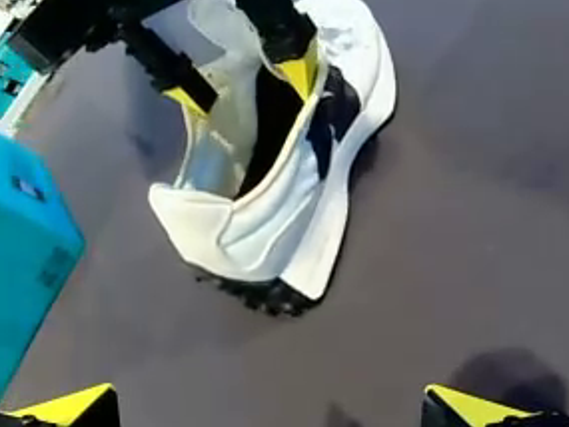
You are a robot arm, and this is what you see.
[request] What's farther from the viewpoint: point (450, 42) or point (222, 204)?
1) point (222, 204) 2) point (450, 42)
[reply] 2
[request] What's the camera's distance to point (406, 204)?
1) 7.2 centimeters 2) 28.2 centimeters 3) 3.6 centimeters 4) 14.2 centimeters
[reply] 2
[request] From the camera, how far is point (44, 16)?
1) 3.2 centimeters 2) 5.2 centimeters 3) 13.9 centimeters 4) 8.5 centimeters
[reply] 3
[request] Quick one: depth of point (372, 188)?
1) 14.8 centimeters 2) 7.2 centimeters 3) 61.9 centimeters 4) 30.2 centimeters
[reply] 4
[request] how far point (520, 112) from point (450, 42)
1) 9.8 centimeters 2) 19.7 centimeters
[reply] 1
